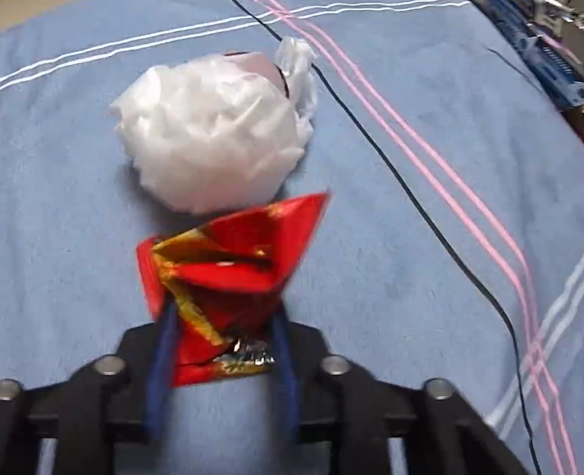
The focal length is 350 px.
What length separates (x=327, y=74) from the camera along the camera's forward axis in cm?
21.8

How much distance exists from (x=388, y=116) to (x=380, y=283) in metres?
0.11

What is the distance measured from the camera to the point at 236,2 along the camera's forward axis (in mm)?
254

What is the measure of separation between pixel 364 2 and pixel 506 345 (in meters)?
0.32

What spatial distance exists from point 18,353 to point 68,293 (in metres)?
0.03

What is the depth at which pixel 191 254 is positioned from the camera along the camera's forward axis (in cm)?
10.9

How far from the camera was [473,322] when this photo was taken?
15.1 centimetres

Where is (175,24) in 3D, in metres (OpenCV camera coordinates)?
(-0.082, -0.163, 0.221)

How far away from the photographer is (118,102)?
0.402 ft

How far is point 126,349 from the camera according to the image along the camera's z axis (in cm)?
8.4

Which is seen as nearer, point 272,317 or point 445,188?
point 272,317

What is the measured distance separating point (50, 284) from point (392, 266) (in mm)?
151

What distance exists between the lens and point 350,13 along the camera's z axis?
0.893 ft

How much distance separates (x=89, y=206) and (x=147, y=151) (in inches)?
1.92

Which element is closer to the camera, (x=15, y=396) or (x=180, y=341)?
(x=15, y=396)

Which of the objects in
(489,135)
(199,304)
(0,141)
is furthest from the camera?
(489,135)

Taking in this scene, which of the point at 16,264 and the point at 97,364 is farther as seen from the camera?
the point at 16,264

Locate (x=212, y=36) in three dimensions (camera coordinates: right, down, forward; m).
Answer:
(-0.052, -0.145, 0.220)

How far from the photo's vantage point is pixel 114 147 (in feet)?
0.52

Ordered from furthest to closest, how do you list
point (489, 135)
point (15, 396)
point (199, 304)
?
point (489, 135) → point (199, 304) → point (15, 396)

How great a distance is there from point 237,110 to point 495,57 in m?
0.36

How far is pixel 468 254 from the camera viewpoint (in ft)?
0.56

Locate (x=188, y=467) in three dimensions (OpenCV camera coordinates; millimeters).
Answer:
(-32, 83, 102)
